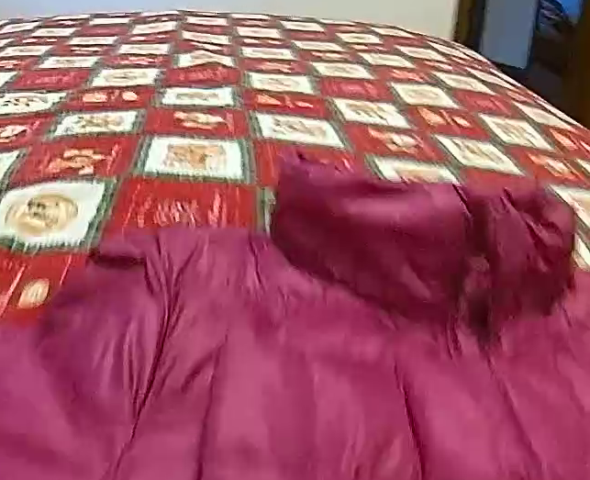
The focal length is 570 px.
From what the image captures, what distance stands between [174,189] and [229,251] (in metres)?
0.117

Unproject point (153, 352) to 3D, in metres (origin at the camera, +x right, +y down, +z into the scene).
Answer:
(-0.055, 0.044, 0.215)

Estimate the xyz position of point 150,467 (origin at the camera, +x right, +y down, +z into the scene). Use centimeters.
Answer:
(-4.7, 7.6, 17.5)

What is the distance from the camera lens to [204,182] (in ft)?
1.304

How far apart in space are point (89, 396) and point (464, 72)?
839 millimetres

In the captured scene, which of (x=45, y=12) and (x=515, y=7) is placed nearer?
(x=45, y=12)

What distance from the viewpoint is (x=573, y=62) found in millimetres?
2392

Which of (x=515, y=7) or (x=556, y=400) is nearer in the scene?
(x=556, y=400)

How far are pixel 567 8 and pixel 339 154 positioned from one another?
366.2cm

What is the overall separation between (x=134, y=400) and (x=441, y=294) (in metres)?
0.161

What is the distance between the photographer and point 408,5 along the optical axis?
1.934 meters

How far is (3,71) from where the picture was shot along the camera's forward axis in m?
0.654

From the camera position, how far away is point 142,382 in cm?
20.5

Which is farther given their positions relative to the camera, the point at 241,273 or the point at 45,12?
the point at 45,12

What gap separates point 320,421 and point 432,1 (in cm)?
204.3

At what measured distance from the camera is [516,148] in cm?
57.8

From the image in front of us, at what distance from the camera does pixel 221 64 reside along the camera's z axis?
0.702 metres

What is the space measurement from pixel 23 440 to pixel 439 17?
2.119 meters

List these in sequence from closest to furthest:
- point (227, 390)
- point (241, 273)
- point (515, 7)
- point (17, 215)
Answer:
point (227, 390) < point (241, 273) < point (17, 215) < point (515, 7)

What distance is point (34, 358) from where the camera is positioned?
0.685 ft

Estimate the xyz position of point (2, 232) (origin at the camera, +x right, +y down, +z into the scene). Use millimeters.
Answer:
(-181, -9, 324)

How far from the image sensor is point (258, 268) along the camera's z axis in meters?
0.289

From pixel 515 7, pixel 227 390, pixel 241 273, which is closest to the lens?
pixel 227 390
